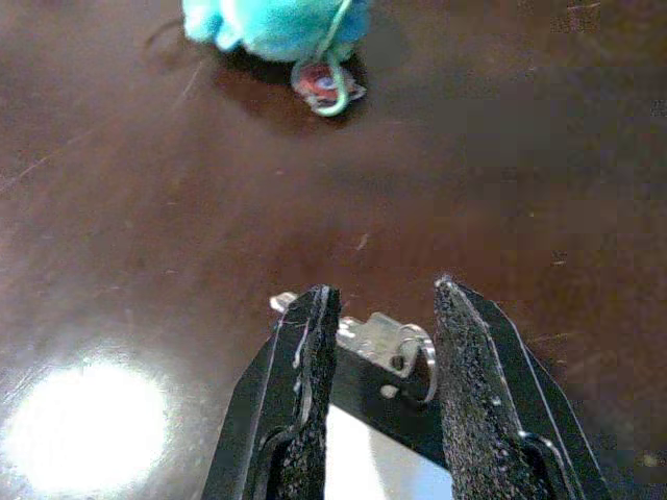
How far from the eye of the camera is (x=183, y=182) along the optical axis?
0.17 meters

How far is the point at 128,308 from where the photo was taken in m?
0.15

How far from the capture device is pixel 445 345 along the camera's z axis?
9.9cm

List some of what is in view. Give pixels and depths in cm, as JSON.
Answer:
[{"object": "keys", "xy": [388, 344], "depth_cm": 13.2}]

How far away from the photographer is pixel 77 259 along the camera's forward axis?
0.16 m

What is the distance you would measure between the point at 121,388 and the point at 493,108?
0.18 metres

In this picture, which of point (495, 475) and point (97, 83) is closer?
point (495, 475)

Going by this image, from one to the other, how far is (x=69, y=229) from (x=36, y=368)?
0.173 feet

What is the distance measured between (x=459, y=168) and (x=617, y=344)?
0.272 ft

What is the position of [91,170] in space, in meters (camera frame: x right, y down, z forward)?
(-0.104, -0.033, 0.176)

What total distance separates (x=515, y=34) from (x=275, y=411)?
214 mm

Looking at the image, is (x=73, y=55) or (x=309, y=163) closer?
(x=309, y=163)

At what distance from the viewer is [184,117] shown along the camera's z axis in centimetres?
18.8

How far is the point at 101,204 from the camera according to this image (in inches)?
6.57

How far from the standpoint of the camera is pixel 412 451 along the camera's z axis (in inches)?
4.68

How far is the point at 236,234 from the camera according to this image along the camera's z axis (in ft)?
0.52

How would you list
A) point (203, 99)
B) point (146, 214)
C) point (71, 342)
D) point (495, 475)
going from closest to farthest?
point (495, 475), point (71, 342), point (146, 214), point (203, 99)

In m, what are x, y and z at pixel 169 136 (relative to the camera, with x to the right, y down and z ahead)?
(-0.074, -0.049, 0.183)
